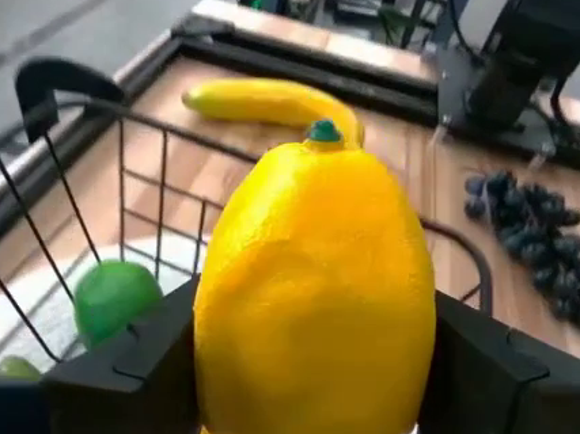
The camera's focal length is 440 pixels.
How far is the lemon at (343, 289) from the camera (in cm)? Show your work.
Actual span: about 4.1 cm
Endpoints: (198, 289), (433, 289)
Span in the image = 433 - 198 = 235 px
Distance from the camera = focal length * actual span / span in the image = 440 * 4.1 / 235 = 7.7 cm
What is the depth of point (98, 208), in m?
0.34
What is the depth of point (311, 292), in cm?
7.2
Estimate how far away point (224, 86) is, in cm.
42.9
